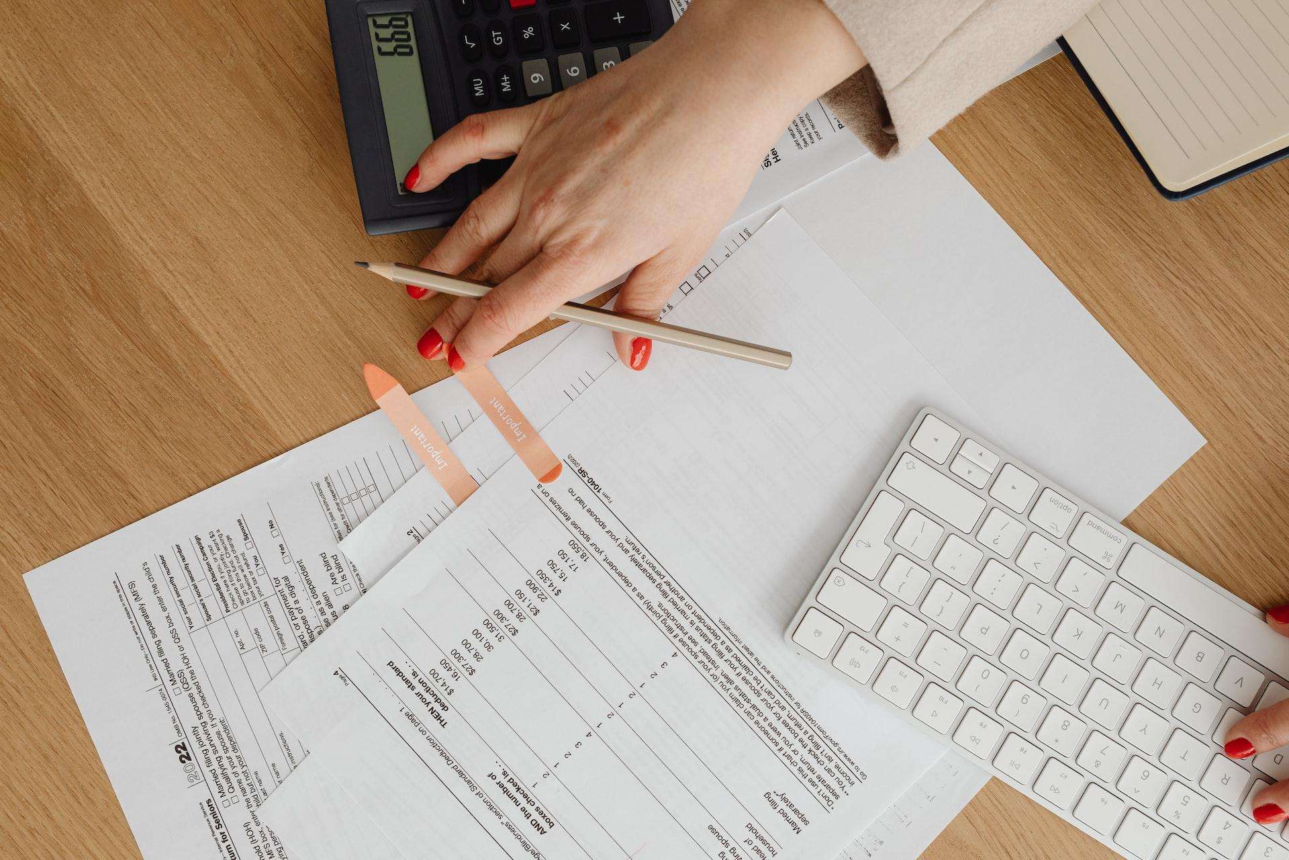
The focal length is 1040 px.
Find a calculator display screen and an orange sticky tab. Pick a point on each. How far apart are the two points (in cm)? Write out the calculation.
Calculator display screen: pixel (401, 89), depth ≈ 42.7 cm
Orange sticky tab: pixel (419, 435), depth ≈ 43.9 cm
Difference in the image plane ≈ 14.1 cm
Depth difference = 43.9 − 42.7 = 1.2 cm
Distance = √(difference in the image plane² + depth difference²) = √(14.1² + 1.2²) = 14.2 cm
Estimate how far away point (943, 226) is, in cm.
45.7
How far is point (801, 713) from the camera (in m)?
0.44
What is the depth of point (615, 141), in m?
0.40
